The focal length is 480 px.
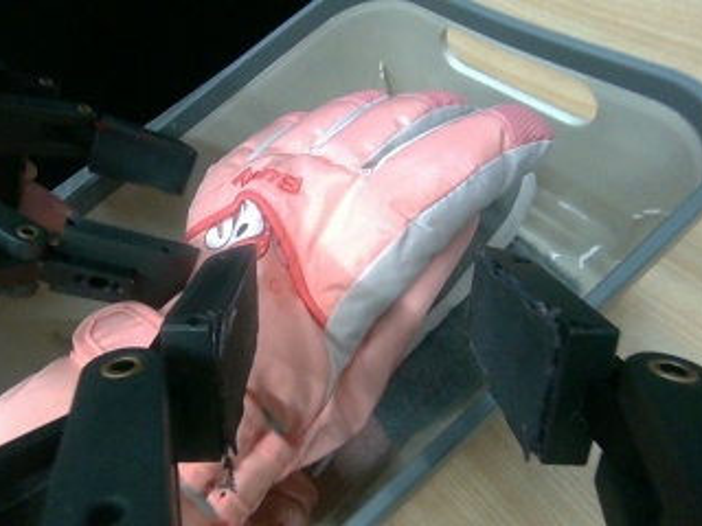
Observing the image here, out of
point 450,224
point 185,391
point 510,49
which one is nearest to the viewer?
point 185,391

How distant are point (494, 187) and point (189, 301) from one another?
104mm

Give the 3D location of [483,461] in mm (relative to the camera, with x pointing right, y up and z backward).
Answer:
(55, -83, -203)

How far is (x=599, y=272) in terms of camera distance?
224 millimetres

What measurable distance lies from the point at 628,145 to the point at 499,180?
0.079 m

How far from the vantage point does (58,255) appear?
0.128m

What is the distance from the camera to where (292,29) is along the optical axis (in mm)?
240

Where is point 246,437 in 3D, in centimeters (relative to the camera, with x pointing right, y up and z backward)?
(-2.9, -4.9, -13.2)

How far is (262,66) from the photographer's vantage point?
9.42 inches

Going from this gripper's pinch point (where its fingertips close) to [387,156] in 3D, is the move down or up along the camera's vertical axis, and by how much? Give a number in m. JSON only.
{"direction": "up", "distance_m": 0.040}

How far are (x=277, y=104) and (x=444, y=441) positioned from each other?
0.644ft

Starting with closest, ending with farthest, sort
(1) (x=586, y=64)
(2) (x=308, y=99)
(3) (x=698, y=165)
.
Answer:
(3) (x=698, y=165), (1) (x=586, y=64), (2) (x=308, y=99)

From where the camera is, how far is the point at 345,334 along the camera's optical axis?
141 mm

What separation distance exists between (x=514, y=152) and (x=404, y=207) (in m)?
0.042

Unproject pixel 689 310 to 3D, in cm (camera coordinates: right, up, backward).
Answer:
(14.4, -2.0, -21.3)

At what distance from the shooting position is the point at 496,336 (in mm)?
92

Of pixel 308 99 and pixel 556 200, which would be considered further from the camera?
pixel 308 99

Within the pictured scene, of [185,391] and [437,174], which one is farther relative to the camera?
[437,174]

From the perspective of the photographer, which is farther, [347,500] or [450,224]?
[347,500]

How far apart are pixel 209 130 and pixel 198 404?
197 mm

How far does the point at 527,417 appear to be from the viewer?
82mm

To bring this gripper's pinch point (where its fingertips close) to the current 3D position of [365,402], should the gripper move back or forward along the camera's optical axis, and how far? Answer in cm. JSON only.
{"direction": "forward", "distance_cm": 4.1}

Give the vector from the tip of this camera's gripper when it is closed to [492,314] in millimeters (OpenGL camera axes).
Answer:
(26, -3, 19)

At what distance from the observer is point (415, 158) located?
0.149 metres

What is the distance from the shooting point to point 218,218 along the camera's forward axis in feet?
0.531

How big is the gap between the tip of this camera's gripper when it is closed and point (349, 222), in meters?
0.037

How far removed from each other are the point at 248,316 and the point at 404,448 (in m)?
0.148
